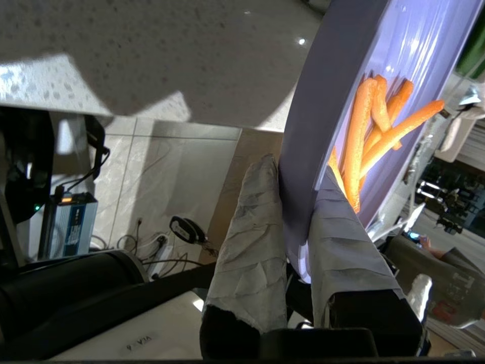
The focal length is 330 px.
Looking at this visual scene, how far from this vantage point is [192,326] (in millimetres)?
347

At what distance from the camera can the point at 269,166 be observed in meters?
0.12

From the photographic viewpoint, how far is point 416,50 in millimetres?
182

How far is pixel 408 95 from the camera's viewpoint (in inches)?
7.82

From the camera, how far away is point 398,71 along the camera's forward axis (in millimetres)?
185

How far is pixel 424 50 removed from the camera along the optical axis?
18.6cm

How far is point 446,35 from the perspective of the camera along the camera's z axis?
185 millimetres

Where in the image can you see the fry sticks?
(358, 128)
